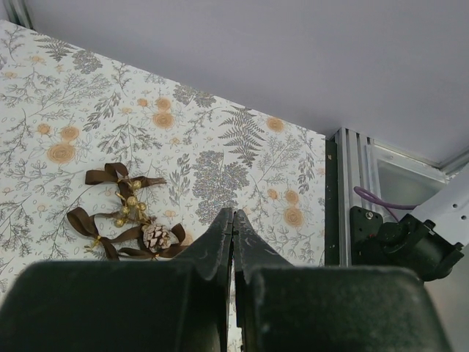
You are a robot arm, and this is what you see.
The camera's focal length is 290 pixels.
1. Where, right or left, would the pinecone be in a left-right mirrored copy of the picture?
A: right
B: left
A
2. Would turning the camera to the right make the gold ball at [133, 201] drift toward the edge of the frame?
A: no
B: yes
B
